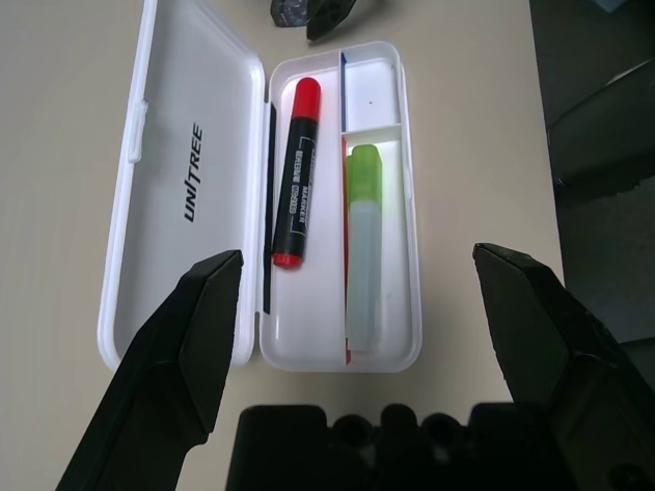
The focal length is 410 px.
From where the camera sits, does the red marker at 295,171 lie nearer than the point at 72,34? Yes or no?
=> yes
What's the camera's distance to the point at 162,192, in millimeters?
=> ~187 mm
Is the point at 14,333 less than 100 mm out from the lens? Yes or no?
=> no
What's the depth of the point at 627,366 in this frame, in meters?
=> ~0.070 m
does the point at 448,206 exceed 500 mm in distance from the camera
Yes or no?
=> no
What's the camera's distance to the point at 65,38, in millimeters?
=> ~350 mm
